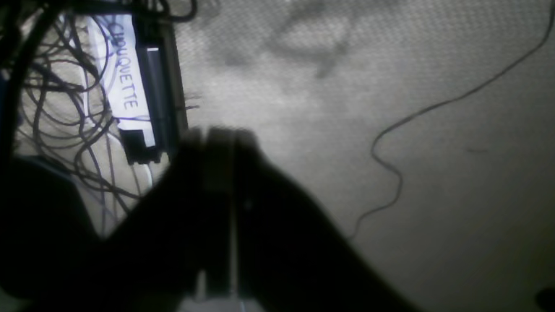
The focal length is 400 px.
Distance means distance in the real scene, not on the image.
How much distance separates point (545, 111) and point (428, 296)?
17.54 inches

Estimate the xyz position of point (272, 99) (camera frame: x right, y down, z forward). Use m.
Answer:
(-0.011, -0.089, 0.637)

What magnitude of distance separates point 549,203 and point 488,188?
0.132 m

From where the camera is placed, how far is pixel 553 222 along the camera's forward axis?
82.7 cm

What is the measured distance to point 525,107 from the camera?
2.269ft

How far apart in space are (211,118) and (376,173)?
308 mm

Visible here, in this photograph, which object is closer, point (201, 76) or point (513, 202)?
point (201, 76)

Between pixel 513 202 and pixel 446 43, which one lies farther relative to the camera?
pixel 513 202

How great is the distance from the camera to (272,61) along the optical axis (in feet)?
1.994

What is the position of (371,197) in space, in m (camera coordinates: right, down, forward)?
(0.169, 0.078, 0.753)

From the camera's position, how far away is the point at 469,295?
91.6 cm

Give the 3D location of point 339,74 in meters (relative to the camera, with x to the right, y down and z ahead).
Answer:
(0.090, -0.122, 0.629)

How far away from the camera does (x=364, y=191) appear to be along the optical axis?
2.447ft

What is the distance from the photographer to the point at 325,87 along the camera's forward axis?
0.637 m

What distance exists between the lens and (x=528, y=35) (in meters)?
0.632

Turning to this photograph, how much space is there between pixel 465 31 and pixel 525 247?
490 millimetres

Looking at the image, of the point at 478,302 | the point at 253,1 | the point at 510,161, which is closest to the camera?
the point at 253,1

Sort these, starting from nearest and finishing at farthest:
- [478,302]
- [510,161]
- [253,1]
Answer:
[253,1] → [510,161] → [478,302]

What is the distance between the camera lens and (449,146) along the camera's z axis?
28.10 inches

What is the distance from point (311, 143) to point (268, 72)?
5.68 inches

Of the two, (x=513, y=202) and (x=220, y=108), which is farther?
(x=513, y=202)

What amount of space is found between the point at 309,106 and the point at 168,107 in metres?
0.230

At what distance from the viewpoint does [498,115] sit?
27.25 inches
